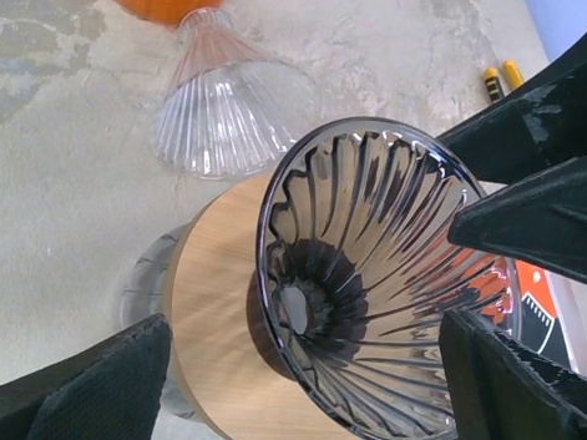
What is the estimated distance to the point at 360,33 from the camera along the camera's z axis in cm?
43.9

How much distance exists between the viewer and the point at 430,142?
19.6 cm

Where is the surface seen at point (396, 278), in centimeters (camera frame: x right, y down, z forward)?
(4.4, 2.5, 22.3)

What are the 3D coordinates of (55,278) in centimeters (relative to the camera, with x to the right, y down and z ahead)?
(-11.7, 2.9, 27.7)

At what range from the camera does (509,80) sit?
53.8 cm

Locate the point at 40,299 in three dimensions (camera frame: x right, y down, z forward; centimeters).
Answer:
(-12.2, 3.9, 27.1)

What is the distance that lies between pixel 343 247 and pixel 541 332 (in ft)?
0.860

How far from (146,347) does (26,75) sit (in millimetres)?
219

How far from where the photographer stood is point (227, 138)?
34.6cm

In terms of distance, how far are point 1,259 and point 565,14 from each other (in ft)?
2.154

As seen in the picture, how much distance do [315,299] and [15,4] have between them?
22.2 cm

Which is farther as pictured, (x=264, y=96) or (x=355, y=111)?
(x=355, y=111)

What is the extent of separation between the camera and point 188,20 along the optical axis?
333 mm

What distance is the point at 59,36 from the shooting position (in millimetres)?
304

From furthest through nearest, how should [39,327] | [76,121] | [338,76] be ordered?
[338,76]
[76,121]
[39,327]

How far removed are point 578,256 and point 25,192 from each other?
0.837 feet

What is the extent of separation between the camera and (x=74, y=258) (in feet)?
0.928

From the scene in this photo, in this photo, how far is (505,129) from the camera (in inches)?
8.51

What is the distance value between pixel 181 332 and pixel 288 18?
28.1cm

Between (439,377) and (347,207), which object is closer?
(439,377)

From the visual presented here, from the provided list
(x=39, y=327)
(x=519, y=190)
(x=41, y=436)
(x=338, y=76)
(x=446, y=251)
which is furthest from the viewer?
(x=338, y=76)

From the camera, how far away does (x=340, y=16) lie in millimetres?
430

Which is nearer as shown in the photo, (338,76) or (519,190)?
(519,190)
